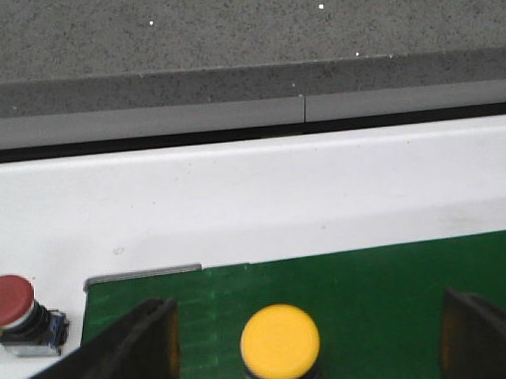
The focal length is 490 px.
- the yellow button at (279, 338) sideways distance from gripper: 1.2 cm left
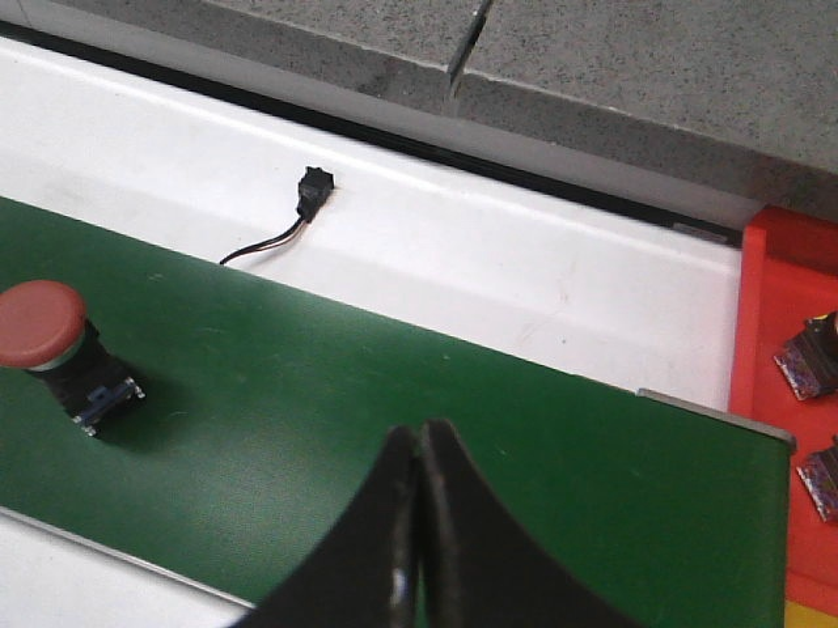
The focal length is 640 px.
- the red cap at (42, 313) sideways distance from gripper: 13.8 cm left
